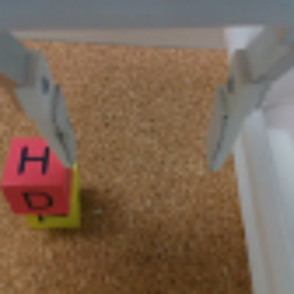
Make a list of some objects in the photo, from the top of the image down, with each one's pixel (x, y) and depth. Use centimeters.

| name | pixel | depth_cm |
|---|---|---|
| red letter block | [36, 180] | 20.9 |
| yellow letter block | [71, 218] | 25.6 |

